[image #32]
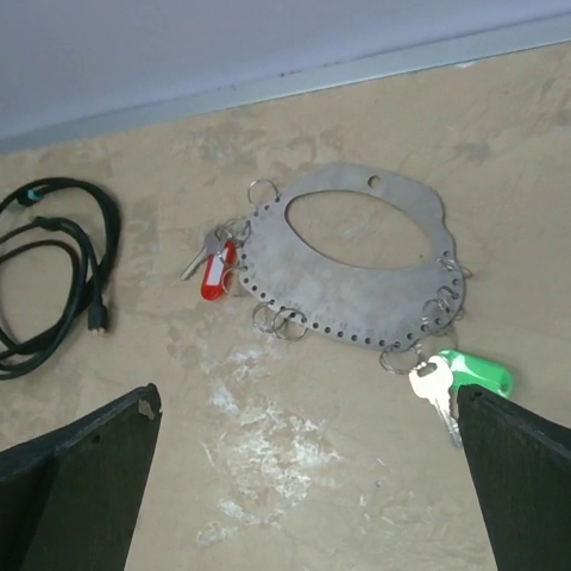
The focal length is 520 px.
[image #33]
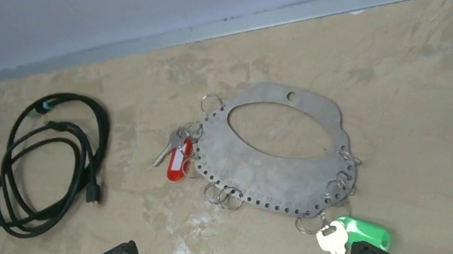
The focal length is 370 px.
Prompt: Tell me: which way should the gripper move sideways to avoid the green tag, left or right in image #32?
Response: left

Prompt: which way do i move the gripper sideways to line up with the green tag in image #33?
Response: right

